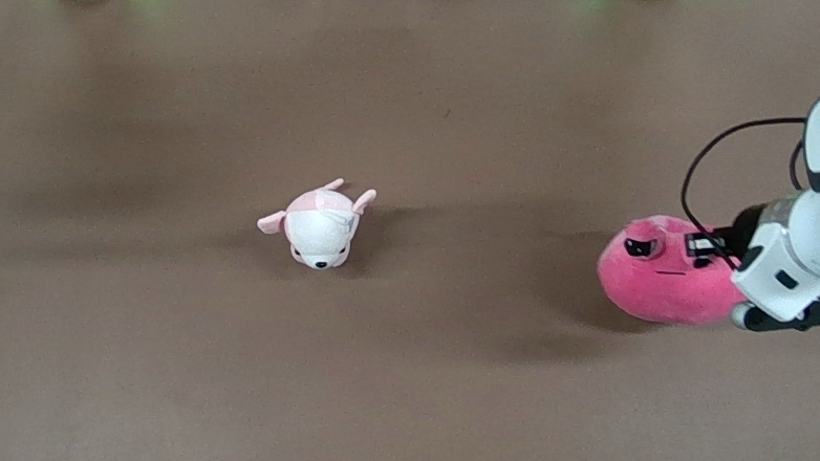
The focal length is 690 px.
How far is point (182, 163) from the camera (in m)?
1.171
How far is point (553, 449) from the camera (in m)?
0.999
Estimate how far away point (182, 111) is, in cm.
120.6
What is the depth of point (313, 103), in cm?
120.6
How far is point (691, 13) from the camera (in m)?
1.258
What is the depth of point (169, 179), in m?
1.162
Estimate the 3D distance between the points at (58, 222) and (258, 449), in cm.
49.8
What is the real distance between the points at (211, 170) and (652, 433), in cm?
79.8
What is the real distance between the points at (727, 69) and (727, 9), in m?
0.129
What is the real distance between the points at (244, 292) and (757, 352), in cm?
78.8
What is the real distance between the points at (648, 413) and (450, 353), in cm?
30.0
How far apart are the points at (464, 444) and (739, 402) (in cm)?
41.1
